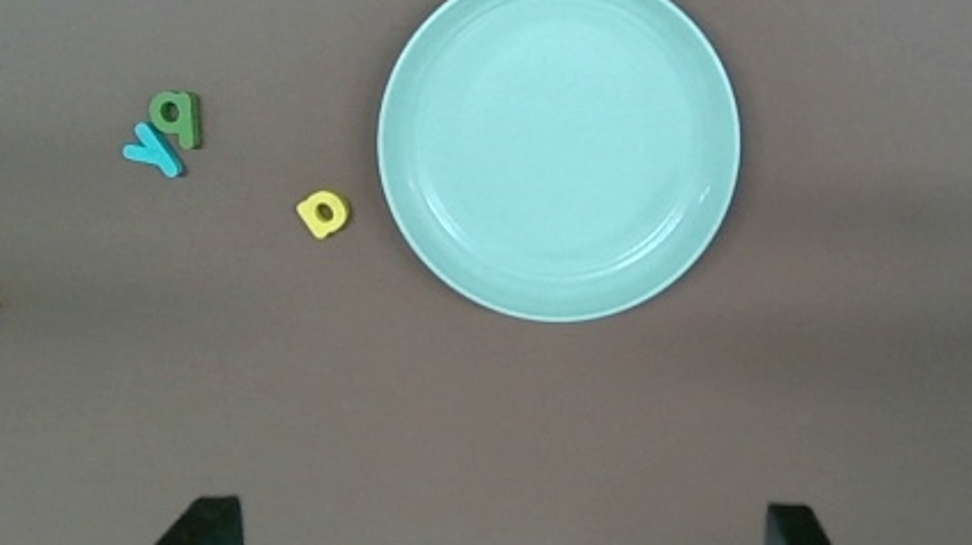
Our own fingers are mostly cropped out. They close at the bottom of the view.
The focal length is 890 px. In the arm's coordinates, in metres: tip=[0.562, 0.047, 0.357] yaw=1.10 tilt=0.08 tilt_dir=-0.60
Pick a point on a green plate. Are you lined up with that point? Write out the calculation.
Green plate: pixel (559, 141)
Where the gripper would land: (552, 181)
Gap right in the image ~ 0.005 m
Gap up in the image ~ 0.024 m
Image right, in the arm's axes = (cos(yaw), sin(yaw)) = (cos(1.10), sin(1.10)) = (0.454, 0.891)
Image up, in the arm's axes = (-sin(yaw), cos(yaw)) = (-0.891, 0.454)
Move = gap right * image right + gap up * image up = 0.005 * (0.454, 0.891) + 0.024 * (-0.891, 0.454) = (-0.019, 0.015) m
New position = tip + move = (0.562, 0.047) + (-0.019, 0.015) = (0.543, 0.062) m
Length of the move = sqrt((-0.019)**2 + 0.015**2) = 0.024 m
Lined up (within 0.02 m)? 0.024 >= 0.02, so no
